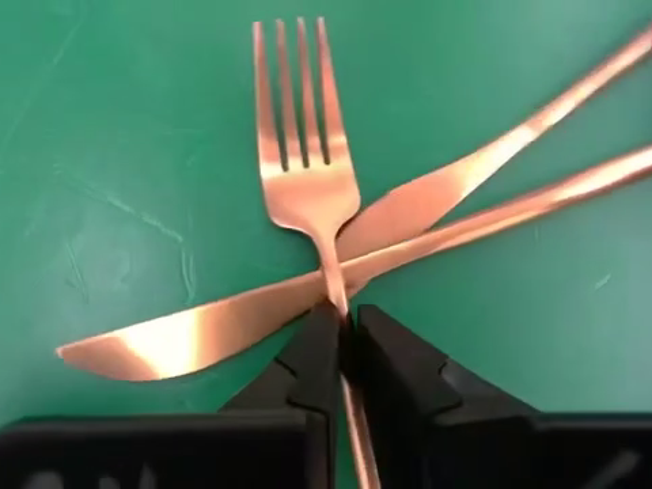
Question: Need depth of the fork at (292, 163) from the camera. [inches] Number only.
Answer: 3.8

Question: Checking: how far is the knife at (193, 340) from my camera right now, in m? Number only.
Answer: 0.091

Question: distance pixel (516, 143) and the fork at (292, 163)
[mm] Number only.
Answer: 53

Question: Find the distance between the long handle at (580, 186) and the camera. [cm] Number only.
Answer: 10.6

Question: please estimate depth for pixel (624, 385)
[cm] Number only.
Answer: 10.2

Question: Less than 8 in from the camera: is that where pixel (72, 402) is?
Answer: Yes.

